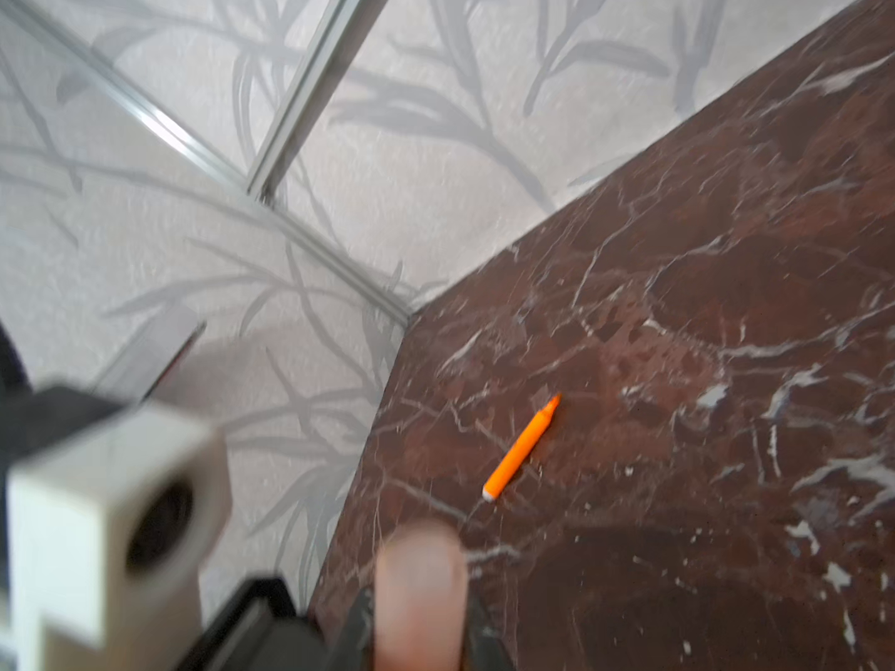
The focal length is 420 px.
Horizontal alignment with the orange pen at 541,419 requires moving which way, left or right?

right

How far ahead of the fingertips, in the direction they point, is the orange pen at 541,419? Use cm.

28.8cm

